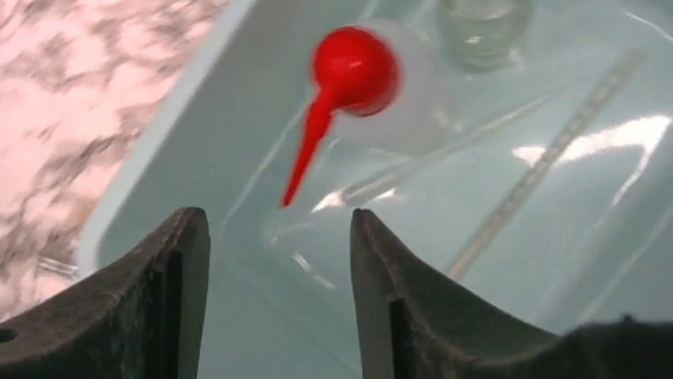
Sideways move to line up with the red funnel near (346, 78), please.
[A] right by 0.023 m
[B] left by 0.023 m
A

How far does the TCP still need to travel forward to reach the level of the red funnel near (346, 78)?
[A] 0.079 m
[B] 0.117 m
A

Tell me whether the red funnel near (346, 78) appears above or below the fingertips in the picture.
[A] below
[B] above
B

